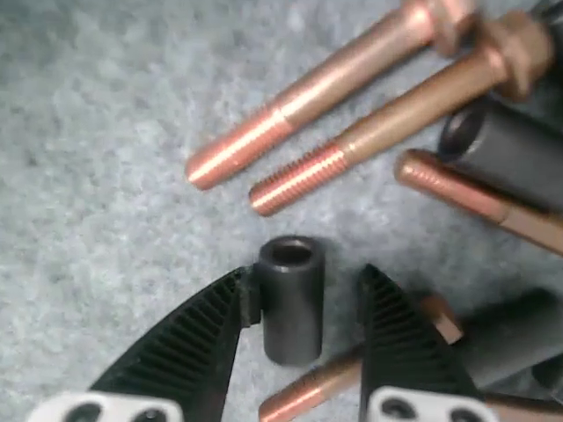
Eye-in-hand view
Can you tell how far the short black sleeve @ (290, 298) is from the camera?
10.6 cm
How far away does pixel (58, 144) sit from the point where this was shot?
10.6 cm
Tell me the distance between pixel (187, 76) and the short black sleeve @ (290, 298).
6.3 cm
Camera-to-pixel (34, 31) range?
9.6 cm
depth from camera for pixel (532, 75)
8.7 cm
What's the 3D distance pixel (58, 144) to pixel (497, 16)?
11.6 cm
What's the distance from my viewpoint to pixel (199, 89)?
10.1 cm
